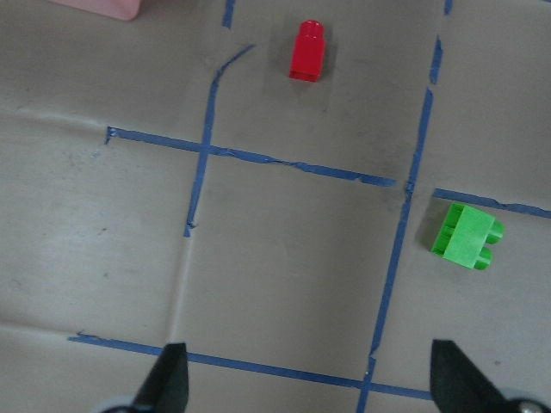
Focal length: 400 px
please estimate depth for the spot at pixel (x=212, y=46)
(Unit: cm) 44.1 cm
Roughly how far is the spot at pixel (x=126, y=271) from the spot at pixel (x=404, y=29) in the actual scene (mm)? 418 mm
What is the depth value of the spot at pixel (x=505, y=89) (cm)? 45.5 cm
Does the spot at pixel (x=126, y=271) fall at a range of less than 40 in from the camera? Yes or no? yes
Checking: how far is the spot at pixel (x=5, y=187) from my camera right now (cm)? 44.7 cm
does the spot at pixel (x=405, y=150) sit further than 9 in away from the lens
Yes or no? yes
